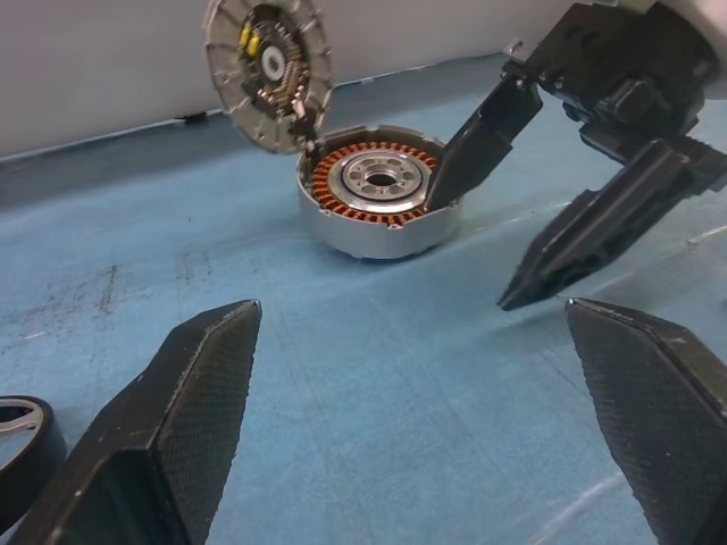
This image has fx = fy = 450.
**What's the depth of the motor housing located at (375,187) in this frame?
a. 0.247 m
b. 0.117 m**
a.

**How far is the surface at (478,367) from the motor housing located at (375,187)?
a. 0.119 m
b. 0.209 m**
a.

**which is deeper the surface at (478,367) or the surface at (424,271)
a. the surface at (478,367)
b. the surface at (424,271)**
b.

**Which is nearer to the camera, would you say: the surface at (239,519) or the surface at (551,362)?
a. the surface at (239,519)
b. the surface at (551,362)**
a.

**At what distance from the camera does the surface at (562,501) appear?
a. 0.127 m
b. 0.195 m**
a.

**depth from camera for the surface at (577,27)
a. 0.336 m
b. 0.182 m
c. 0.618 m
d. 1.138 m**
b.

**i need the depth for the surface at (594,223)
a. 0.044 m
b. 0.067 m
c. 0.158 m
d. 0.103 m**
c.

